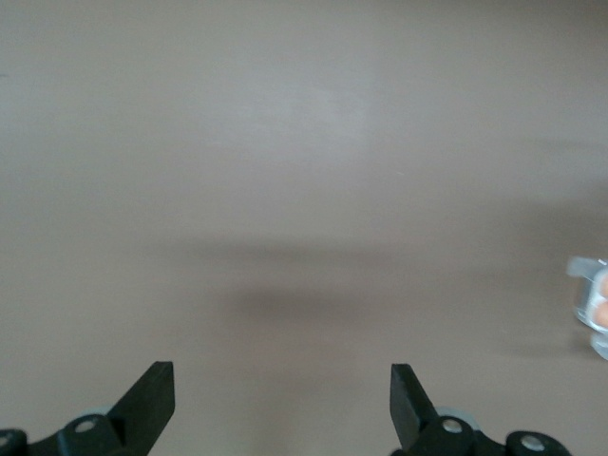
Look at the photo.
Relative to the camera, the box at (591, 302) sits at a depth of 56.3cm.
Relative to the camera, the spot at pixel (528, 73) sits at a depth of 52.7cm.
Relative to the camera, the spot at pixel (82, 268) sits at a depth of 56.7cm.
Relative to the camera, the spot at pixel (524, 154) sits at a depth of 54.6cm.
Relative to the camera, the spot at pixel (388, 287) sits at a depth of 57.9cm.
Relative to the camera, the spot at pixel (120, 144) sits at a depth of 53.7cm.
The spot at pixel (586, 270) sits 57.6cm from the camera.
